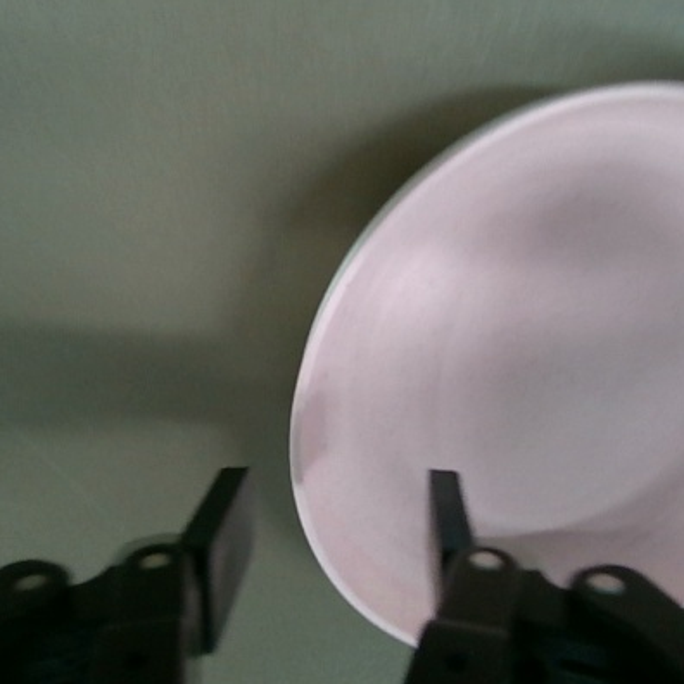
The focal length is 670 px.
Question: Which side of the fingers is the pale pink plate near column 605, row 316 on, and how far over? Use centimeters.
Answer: 8.3 cm right

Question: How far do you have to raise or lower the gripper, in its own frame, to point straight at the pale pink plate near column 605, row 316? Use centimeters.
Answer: 4.6 cm up

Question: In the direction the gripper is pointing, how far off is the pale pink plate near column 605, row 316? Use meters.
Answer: approx. 0.056 m

